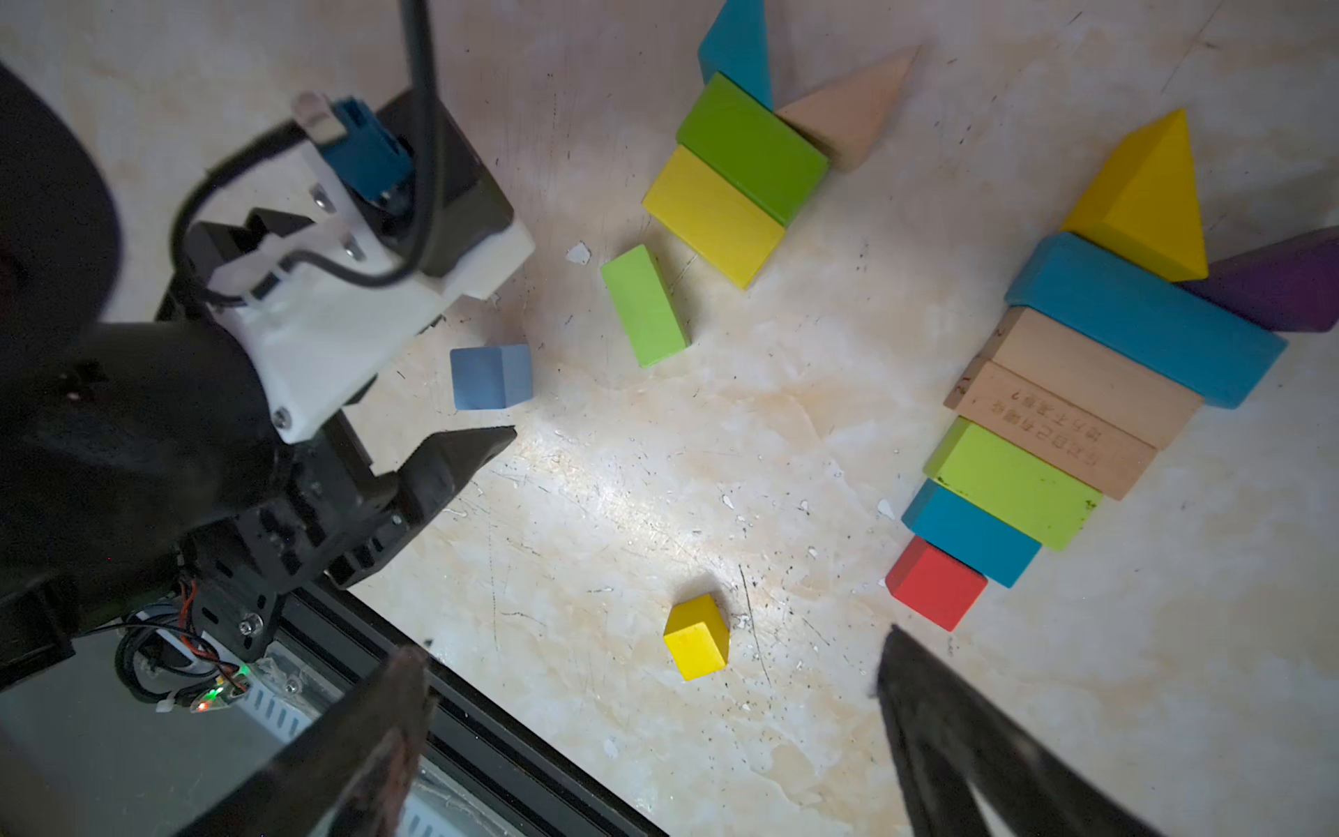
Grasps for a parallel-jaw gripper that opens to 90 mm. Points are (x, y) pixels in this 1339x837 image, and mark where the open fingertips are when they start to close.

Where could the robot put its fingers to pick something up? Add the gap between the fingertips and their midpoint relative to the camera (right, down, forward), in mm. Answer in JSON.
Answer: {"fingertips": [[635, 388], [709, 290]], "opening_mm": 60, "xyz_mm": [9, -29, 241]}

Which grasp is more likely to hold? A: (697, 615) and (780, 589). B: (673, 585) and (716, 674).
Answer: B

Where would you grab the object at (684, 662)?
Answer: [[646, 631], [754, 624]]

